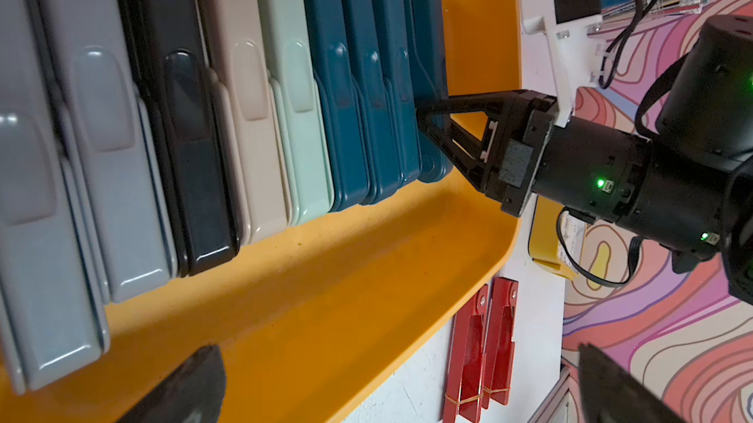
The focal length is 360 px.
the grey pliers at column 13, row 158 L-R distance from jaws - Left 12 cm.
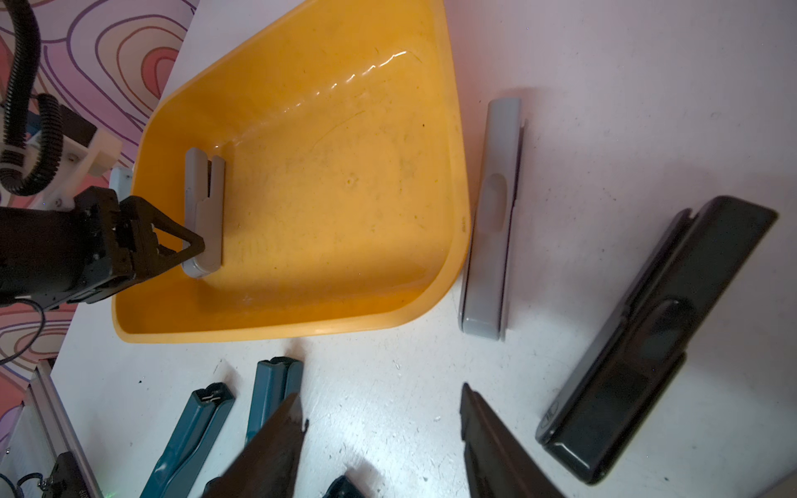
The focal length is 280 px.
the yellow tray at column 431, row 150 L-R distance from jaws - Right 3 cm.
